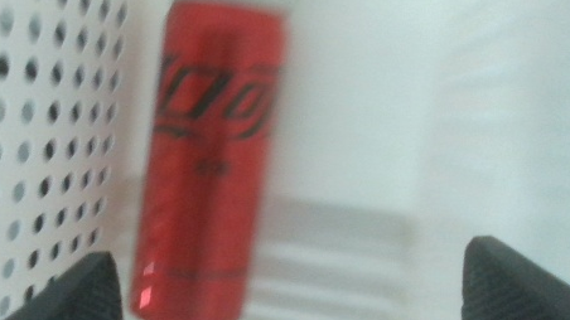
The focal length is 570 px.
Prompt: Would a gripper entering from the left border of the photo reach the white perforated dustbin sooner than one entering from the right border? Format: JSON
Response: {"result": "yes"}

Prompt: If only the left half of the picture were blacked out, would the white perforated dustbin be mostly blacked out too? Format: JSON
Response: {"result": "yes"}

